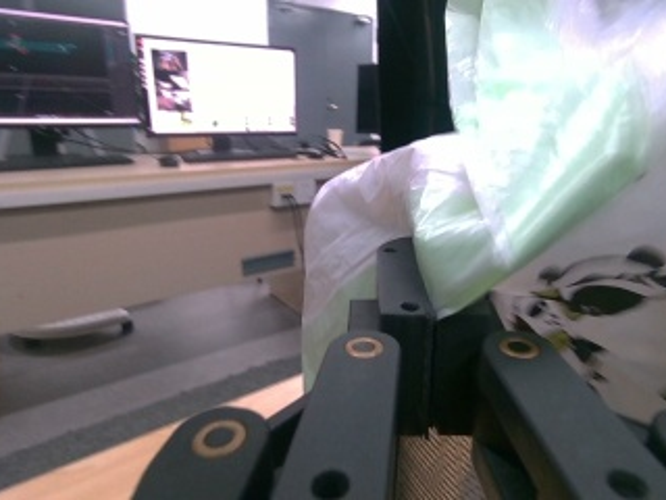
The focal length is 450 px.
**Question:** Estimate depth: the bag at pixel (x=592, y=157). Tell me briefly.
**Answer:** The bag at pixel (x=592, y=157) sits 0.082 metres from the camera.

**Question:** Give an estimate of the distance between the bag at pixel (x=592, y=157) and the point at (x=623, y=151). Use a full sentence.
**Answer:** The estimated distance from the point at (x=623, y=151) to the bag at pixel (x=592, y=157) is 0.006 metres.

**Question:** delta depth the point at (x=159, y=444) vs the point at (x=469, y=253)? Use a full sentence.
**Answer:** The depth of the point at (x=159, y=444) exceeds that of the point at (x=469, y=253) by 0.392 metres.

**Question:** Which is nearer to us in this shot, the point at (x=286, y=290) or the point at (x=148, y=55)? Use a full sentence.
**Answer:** Depth-wise, of the point at (x=286, y=290) and the point at (x=148, y=55), the nearer is the point at (x=148, y=55).

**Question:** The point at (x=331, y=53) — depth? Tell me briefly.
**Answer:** The depth of the point at (x=331, y=53) is 4.398 metres.

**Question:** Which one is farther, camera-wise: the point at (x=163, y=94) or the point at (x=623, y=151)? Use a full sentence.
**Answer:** In terms of distance to the camera, between the point at (x=163, y=94) and the point at (x=623, y=151) the larger belongs to the point at (x=163, y=94).

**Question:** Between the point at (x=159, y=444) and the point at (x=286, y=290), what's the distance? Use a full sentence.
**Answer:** The point at (x=286, y=290) lies at a distance from the point at (x=159, y=444) of about 1.616 metres.

